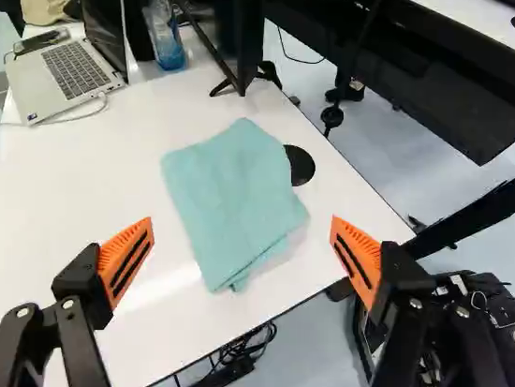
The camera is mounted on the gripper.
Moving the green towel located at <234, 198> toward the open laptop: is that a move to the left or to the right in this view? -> left
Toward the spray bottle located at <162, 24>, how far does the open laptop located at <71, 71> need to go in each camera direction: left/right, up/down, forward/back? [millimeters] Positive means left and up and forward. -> -252, +71, -65
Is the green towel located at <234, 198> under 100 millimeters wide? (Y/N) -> N
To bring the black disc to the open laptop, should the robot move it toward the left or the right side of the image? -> left
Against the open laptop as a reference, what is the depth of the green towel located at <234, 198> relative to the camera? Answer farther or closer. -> closer
